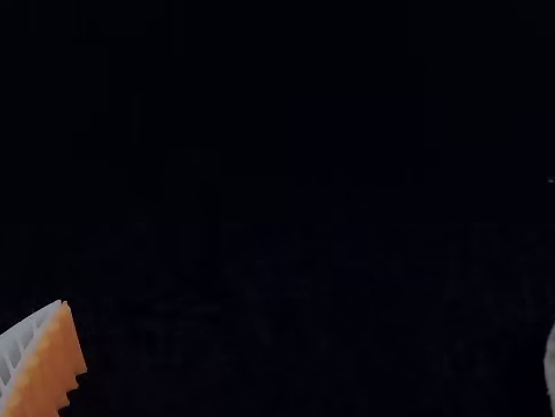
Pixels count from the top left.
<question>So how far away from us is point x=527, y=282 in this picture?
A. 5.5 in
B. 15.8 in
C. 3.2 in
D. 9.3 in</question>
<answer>D.</answer>
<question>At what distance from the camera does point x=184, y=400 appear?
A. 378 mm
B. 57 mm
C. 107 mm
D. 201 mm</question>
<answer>D.</answer>
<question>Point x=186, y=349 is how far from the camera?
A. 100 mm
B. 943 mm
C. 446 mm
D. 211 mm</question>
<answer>D.</answer>
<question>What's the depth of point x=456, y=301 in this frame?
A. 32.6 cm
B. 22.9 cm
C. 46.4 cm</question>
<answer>B.</answer>
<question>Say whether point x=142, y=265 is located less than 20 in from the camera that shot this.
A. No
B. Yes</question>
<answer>B.</answer>
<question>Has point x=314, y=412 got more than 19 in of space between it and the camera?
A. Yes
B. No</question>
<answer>B.</answer>
